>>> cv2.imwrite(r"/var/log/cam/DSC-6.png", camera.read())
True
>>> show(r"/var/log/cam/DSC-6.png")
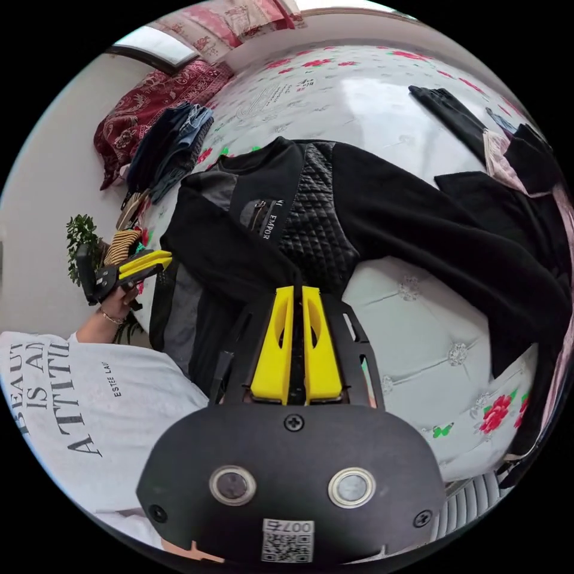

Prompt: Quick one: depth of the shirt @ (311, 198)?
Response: Roughly 0.235 meters.

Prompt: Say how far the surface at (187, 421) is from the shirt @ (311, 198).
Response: Roughly 0.280 meters.

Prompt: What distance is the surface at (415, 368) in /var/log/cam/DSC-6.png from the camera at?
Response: Roughly 0.170 meters.

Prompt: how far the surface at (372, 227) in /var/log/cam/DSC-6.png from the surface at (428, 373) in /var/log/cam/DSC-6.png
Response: Roughly 0.207 meters.

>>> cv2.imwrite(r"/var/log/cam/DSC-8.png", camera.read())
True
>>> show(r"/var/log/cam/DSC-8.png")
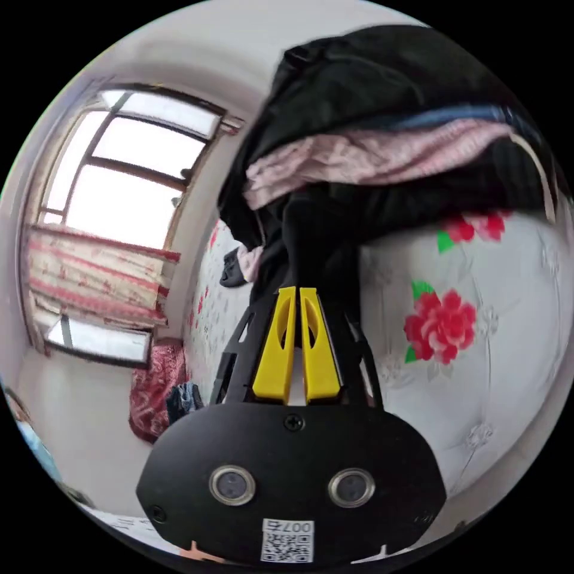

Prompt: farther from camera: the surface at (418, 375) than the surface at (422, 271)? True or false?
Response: False.

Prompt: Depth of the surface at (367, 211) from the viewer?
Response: Roughly 0.195 meters.

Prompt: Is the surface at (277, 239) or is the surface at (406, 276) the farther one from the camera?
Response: The surface at (277, 239).

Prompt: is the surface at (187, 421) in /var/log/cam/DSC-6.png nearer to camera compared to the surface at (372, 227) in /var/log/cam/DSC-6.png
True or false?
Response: True.

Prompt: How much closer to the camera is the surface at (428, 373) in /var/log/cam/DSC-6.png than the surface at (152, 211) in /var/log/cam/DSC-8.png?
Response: 1.205 meters.

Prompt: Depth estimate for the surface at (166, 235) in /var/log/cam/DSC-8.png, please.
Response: Roughly 1.466 meters.

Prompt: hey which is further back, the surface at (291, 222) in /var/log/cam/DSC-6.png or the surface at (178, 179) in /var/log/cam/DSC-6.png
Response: The surface at (178, 179) in /var/log/cam/DSC-6.png.

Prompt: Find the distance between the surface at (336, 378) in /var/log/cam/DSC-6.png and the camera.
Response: Roughly 0.063 meters.

